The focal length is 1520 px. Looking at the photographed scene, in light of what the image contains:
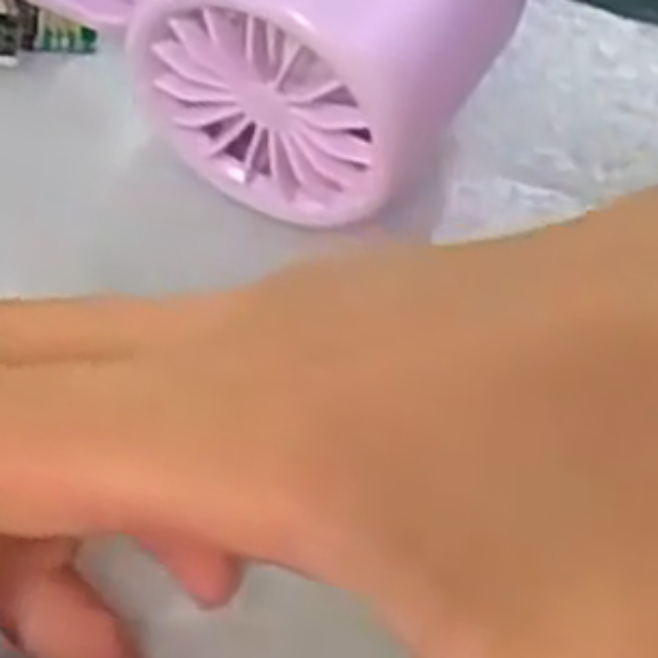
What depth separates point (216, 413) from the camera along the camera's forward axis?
0.170 m

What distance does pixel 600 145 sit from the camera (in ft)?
0.959

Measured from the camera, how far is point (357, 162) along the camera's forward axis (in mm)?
255

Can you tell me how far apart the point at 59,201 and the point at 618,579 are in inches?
5.76

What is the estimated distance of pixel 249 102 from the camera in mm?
259

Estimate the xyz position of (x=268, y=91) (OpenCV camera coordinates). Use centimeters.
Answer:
(-1.0, -4.0, 25.6)

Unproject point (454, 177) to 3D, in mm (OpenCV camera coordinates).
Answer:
(24, -29, 286)

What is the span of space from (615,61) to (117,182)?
0.102m

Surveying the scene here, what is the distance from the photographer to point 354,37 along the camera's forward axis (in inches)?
9.63

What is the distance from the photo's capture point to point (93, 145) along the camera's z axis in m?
0.291

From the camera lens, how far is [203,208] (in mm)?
280

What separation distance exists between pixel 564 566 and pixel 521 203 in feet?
0.396

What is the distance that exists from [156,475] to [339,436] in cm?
2.1

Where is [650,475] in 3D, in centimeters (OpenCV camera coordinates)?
(3.7, 1.7, 17.5)

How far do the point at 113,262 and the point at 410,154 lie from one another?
0.196 feet

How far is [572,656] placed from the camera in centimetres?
17.7

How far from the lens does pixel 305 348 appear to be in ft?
0.579

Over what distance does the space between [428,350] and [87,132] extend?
0.448 feet
